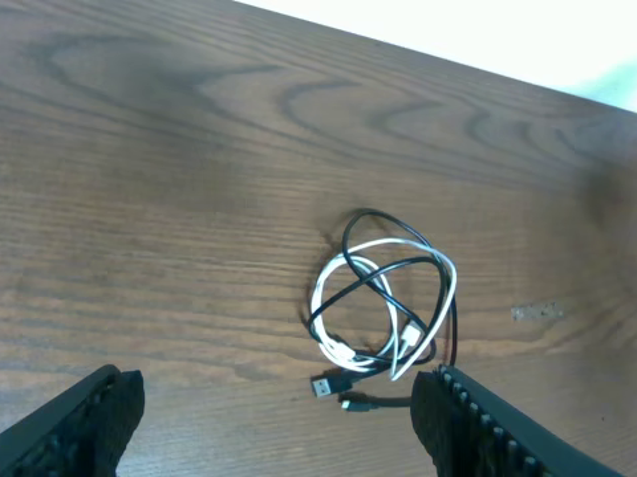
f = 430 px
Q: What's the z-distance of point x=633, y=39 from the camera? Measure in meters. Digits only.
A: 0.547
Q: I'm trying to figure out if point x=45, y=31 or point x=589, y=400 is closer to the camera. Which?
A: point x=45, y=31
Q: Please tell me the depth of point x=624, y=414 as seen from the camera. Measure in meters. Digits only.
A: 0.520
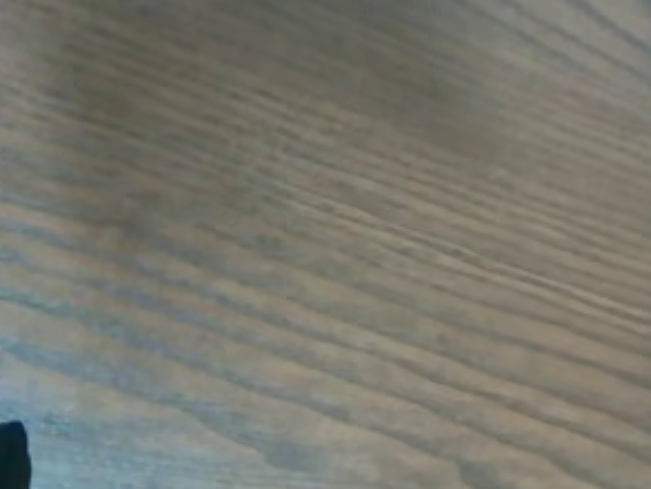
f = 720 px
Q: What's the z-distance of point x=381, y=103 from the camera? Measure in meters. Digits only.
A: 0.285
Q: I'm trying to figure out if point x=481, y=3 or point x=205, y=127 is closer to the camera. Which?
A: point x=205, y=127
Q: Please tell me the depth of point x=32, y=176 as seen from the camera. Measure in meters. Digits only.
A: 0.243
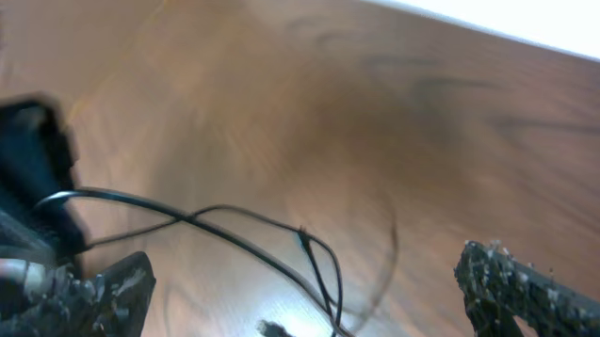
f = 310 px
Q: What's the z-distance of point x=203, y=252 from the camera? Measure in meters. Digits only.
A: 0.470
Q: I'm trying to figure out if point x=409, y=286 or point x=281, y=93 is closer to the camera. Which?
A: point x=409, y=286
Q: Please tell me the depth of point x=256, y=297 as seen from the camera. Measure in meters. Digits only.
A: 0.402
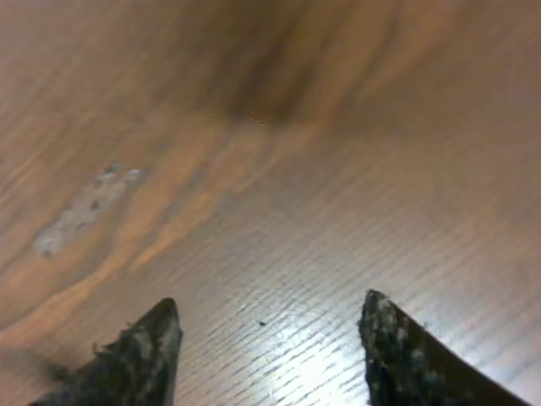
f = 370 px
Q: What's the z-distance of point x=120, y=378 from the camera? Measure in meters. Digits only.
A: 0.071
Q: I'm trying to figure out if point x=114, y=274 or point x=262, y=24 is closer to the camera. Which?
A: point x=262, y=24
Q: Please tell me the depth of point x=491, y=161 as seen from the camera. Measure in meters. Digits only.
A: 0.174
